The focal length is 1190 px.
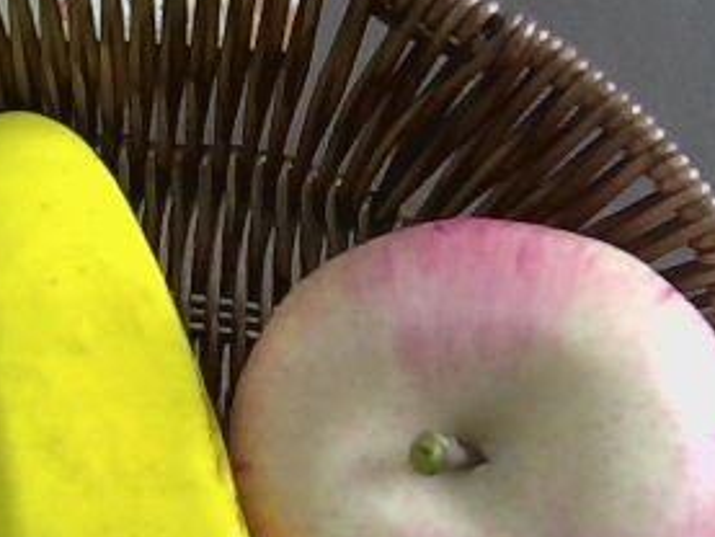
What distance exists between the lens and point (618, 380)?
173mm

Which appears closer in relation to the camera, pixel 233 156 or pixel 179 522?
pixel 179 522

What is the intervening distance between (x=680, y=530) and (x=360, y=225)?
10.2cm

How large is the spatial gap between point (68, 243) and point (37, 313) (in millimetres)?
16

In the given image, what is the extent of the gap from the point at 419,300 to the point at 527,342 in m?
0.016

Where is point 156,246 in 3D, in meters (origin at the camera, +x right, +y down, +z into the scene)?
(-0.042, -0.005, 0.248)

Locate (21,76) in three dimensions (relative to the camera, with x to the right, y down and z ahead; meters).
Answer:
(-0.068, -0.039, 0.236)

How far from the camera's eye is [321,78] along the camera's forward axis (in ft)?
0.765

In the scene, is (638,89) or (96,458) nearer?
(96,458)

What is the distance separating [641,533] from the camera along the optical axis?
0.551 ft

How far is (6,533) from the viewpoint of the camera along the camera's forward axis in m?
0.163

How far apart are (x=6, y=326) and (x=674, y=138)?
14.8 cm

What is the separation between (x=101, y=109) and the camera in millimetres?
242

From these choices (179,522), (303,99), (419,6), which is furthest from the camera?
(303,99)

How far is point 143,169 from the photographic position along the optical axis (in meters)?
0.249

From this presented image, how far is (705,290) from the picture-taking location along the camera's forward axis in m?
0.216

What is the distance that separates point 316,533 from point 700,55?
14.3 centimetres

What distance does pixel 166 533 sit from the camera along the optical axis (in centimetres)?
16.6

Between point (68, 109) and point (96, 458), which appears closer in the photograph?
point (96, 458)

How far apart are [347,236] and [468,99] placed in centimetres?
4.2

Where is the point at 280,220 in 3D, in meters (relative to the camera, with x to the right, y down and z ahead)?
(-0.016, -0.010, 0.249)

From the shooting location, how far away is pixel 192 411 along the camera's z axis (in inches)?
7.07

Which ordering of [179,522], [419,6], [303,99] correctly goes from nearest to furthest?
1. [179,522]
2. [419,6]
3. [303,99]
